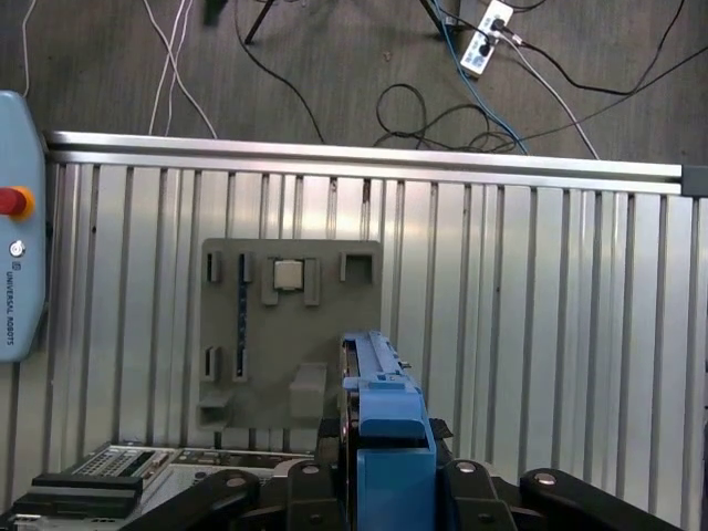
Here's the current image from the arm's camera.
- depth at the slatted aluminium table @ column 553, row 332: 520mm
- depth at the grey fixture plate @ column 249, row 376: 502mm
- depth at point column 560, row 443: 517mm
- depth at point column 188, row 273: 513mm
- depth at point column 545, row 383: 518mm
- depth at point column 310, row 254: 506mm
